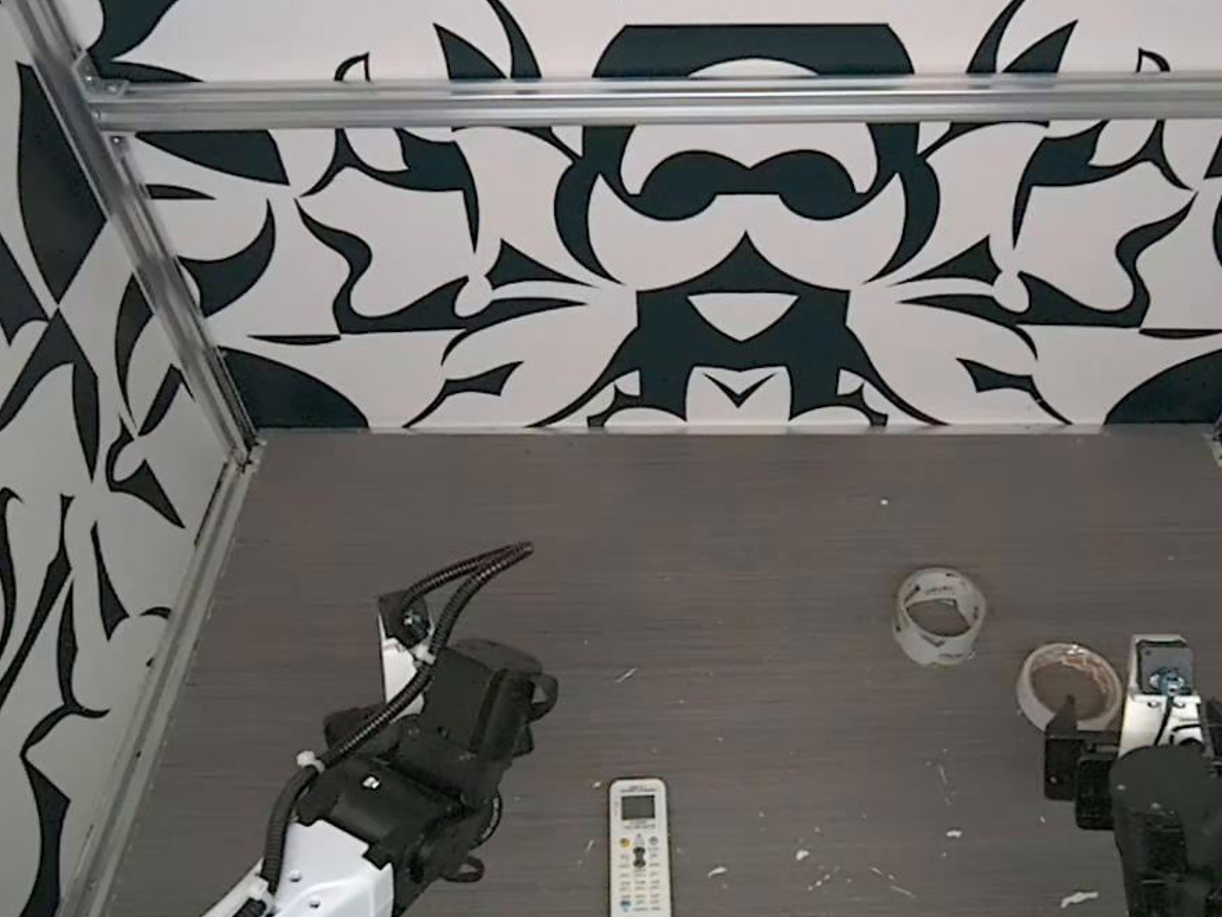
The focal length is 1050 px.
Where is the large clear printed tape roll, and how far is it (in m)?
(924, 648), 1.008 m
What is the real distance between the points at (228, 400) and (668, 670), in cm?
60.6
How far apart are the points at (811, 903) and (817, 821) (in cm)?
7.3
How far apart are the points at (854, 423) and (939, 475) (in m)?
0.118
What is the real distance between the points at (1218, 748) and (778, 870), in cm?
36.6
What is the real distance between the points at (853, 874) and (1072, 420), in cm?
65.6
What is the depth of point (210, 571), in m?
1.174
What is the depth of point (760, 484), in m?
1.223
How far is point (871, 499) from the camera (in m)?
1.173
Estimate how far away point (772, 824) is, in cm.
92.8
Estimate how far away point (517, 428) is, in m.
1.260
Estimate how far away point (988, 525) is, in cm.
120.5
